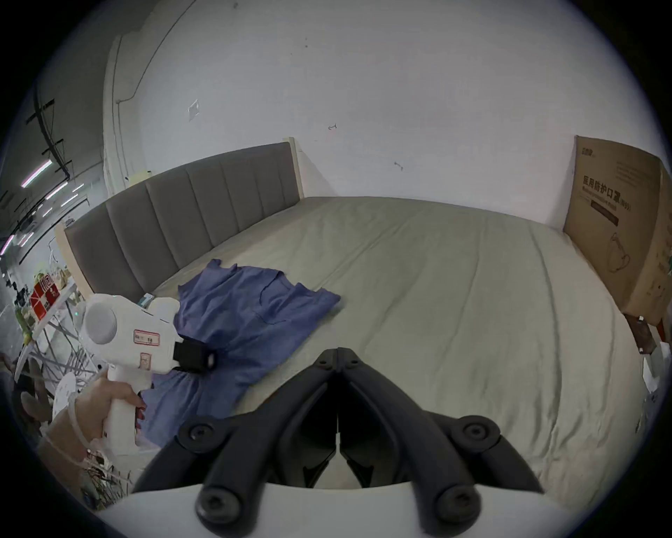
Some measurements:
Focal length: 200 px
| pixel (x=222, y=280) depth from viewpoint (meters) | 0.459 |
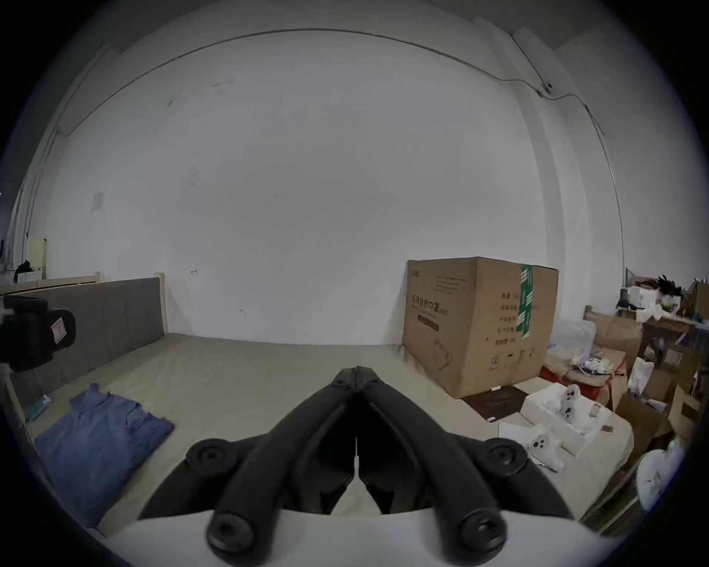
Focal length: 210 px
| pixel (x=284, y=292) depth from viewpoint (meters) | 1.089 |
